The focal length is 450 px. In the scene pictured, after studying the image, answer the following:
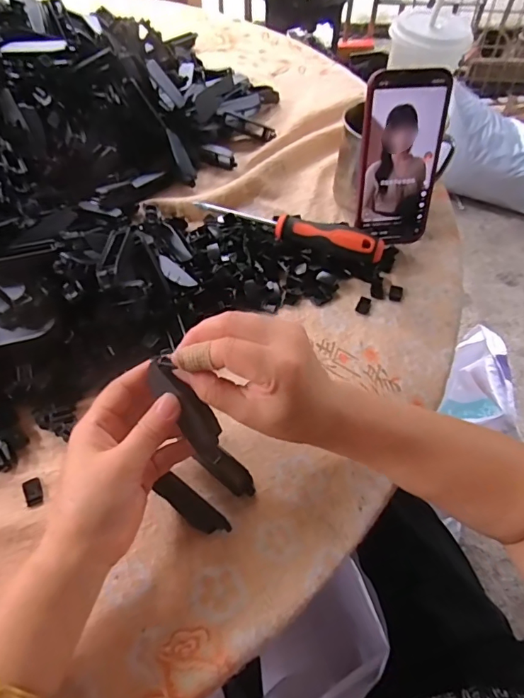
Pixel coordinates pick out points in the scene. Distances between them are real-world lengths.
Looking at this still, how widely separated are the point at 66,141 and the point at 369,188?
0.316 m

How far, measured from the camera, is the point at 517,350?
1278 mm

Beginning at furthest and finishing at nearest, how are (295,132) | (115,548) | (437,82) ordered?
(295,132)
(437,82)
(115,548)

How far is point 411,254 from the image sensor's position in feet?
1.582

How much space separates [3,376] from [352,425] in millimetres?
275

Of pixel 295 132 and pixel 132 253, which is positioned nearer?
pixel 132 253

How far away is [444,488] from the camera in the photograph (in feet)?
1.087

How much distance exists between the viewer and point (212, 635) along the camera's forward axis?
0.957 feet

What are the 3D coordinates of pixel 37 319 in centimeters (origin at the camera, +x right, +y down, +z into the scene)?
(-18.2, -2.4, 36.7)

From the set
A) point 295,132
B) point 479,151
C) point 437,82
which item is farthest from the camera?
point 479,151

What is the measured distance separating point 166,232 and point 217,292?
0.298 feet

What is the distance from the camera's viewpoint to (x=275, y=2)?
1.599 m

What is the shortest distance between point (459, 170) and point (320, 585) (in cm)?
145.4

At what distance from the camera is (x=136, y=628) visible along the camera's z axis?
292 mm

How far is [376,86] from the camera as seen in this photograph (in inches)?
15.68

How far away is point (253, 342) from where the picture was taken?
271 millimetres

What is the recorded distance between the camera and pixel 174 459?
0.319m

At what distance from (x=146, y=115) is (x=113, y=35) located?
0.108 m

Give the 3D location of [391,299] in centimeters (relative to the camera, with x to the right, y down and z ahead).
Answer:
(12.9, -4.9, 44.8)

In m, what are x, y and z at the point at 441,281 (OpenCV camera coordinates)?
(0.182, -0.069, 0.460)

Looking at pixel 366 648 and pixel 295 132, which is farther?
pixel 295 132

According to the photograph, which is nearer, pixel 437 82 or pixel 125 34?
pixel 437 82

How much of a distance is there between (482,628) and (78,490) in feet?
1.487
